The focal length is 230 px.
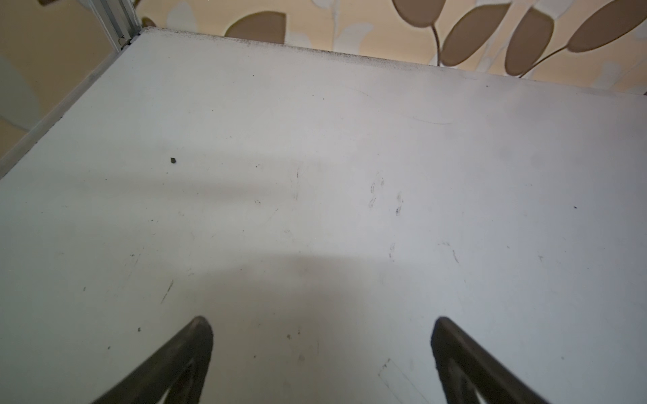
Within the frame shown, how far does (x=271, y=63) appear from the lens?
315 millimetres

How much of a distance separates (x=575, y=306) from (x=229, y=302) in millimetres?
259

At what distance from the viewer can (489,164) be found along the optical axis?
0.838 feet

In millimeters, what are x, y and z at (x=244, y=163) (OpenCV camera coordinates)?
(-73, -33, 211)

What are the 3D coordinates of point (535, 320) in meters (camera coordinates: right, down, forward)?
(0.156, 0.082, 0.166)

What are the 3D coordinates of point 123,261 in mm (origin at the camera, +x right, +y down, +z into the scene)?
(-135, 38, 152)

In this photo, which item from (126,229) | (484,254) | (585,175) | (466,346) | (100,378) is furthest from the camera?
(585,175)

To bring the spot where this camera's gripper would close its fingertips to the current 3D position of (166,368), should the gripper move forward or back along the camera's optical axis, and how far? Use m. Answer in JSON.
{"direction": "back", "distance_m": 0.026}

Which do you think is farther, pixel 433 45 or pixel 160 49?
pixel 433 45

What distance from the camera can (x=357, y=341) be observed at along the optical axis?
0.472ft

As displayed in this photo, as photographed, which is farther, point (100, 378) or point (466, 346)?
point (100, 378)

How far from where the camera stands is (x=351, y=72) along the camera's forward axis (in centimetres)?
33.0

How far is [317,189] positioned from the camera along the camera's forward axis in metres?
0.205

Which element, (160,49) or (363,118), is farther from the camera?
(160,49)

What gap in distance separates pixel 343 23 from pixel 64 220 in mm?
404

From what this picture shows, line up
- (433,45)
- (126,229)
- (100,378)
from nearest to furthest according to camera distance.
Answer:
(100,378) < (126,229) < (433,45)

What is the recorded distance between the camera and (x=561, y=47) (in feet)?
1.281

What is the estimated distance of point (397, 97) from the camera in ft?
1.009

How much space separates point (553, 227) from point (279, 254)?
25.9cm

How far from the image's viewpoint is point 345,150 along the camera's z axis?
0.781ft

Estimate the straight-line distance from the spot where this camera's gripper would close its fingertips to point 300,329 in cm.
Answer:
5.7

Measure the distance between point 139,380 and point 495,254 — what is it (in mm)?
236

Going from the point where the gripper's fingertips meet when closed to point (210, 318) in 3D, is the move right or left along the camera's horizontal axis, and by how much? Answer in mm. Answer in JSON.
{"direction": "left", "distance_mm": 70}

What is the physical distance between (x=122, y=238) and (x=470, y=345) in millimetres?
210

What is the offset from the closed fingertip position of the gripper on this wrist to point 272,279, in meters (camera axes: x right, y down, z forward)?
(-0.035, 0.000, 0.064)

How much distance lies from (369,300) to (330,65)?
30.9 centimetres

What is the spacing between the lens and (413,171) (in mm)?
234
